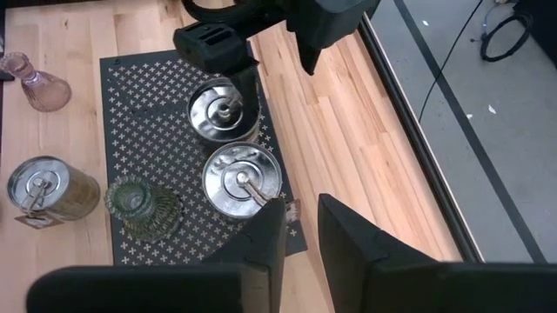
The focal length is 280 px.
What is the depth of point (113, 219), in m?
0.324
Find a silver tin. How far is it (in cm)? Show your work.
Location: (242, 174)
Opposite edges: (210, 202), (270, 154)
Size in pixels = sqrt((270 - 210)^2 + (202 - 154)^2) = 77 px
Actual size ≈ 7.5 cm
Depth = focal length * actual size / size in pixels = 280 * 7.5 / 77 = 27.3 cm
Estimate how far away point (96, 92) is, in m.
0.524
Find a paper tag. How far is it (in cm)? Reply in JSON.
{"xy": [41, 222], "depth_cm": 39.7}
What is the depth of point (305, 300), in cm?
44.1
